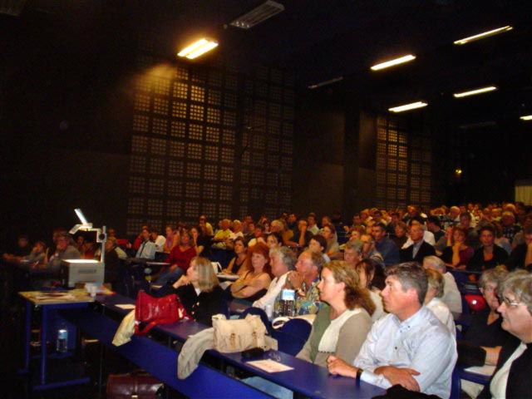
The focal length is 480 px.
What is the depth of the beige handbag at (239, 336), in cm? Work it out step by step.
Endpoints: (213, 332), (266, 332)
True size: about 31.8 cm
Size in pixels = 266 - 213 = 53 px
Depth = focal length * true size / size in pixels = 480 * 31.8 / 53 = 288.0 cm
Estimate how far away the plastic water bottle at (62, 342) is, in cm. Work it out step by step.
Endpoints: (62, 328), (61, 353)
True size: about 29.0 cm
Size in pixels = sqrt((62 - 61)^2 + (353 - 328)^2) = 25 px
Depth = focal length * true size / size in pixels = 480 * 29.0 / 25 = 556.8 cm
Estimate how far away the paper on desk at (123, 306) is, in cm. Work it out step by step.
Endpoints: (115, 306), (134, 306)
True size: about 18.8 cm
Size in pixels = 134 - 115 = 19 px
Depth = focal length * true size / size in pixels = 480 * 18.8 / 19 = 474.9 cm
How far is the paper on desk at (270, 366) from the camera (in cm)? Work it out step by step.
Endpoints: (246, 362), (293, 368)
True size: about 25.8 cm
Size in pixels = sqrt((293 - 246)^2 + (368 - 362)^2) = 47 px
Depth = focal length * true size / size in pixels = 480 * 25.8 / 47 = 263.5 cm
